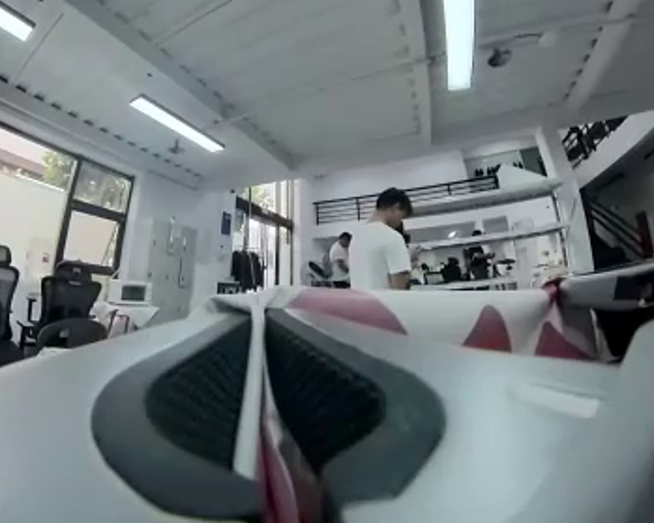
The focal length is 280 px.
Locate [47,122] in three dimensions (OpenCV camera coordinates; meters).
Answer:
(-3.169, -1.388, 1.950)

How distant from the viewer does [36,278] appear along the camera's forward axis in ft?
6.790

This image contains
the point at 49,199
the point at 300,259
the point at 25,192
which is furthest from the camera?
the point at 300,259

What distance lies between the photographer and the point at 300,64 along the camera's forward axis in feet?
6.676

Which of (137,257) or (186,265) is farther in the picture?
(186,265)

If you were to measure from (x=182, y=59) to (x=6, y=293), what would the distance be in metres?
2.422

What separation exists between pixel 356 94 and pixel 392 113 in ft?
1.985

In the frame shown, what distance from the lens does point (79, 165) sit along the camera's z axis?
270.2 cm

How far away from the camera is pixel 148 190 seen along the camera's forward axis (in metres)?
3.682

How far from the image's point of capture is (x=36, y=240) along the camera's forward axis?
79.75 inches

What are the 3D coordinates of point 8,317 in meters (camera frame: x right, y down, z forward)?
(-2.214, 0.635, 1.330)

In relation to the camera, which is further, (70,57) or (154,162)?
(154,162)

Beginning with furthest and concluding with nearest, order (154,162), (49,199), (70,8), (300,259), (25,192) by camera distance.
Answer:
(300,259)
(154,162)
(49,199)
(25,192)
(70,8)

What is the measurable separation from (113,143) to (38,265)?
1896 millimetres

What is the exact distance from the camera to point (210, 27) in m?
1.461

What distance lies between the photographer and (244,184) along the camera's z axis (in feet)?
14.240

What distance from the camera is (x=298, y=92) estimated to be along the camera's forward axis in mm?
2441

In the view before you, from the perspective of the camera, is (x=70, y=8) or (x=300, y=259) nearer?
(x=70, y=8)

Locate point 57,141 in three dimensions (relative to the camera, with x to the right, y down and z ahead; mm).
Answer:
(-3339, -1290, 2276)

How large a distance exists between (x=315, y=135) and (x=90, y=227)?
11.086 ft

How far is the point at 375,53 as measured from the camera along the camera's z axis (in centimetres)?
197.6

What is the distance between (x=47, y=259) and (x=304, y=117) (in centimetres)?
333.8

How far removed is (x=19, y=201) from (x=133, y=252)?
64.68 inches
